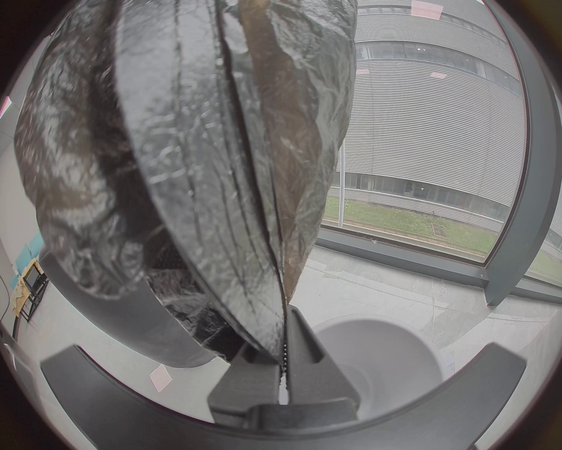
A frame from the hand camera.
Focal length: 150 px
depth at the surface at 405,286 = 40.4 cm
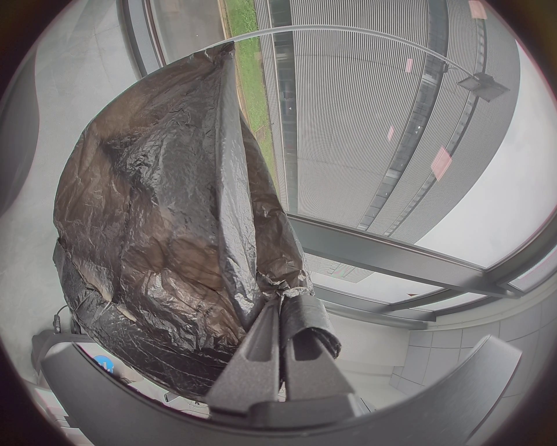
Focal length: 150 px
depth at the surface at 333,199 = 63.6 cm
